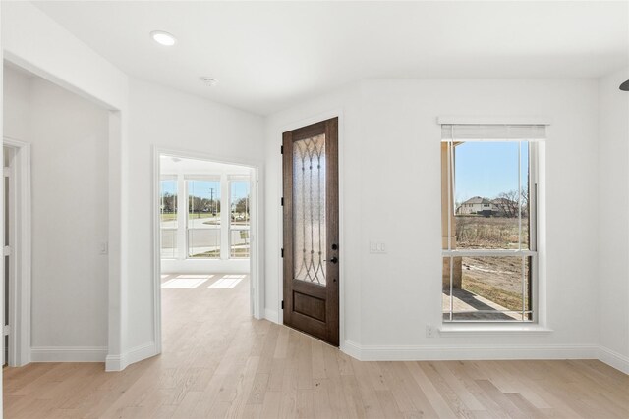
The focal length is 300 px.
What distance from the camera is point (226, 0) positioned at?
185 cm

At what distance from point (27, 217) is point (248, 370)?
2461 mm

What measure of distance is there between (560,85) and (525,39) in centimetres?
100

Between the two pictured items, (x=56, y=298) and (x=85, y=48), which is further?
(x=56, y=298)

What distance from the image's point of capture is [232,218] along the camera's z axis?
6.91 metres

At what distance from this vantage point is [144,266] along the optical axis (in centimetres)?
292

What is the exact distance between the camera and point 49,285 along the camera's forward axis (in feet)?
9.29

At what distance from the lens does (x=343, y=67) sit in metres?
2.66

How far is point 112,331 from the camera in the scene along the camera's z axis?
8.86 ft

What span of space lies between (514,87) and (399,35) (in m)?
1.47

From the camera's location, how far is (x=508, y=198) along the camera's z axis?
3.04m

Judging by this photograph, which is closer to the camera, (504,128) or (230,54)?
(230,54)

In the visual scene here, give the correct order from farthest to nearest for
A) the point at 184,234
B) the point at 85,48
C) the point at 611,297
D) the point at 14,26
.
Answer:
1. the point at 184,234
2. the point at 611,297
3. the point at 85,48
4. the point at 14,26

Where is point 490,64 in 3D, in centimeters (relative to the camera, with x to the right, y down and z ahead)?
(152, -125, 262)

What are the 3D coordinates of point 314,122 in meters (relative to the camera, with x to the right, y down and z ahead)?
(-0.01, -0.96, 3.34)

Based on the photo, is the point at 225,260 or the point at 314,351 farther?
the point at 225,260

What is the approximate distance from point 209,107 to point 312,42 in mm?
1626

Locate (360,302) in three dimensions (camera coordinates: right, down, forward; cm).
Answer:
(44, 90, 293)

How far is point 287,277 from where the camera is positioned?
3689 mm

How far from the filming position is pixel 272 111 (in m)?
3.75

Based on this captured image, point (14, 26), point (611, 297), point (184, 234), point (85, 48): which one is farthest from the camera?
point (184, 234)

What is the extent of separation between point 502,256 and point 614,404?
1300 millimetres

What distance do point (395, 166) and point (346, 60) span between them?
104 centimetres
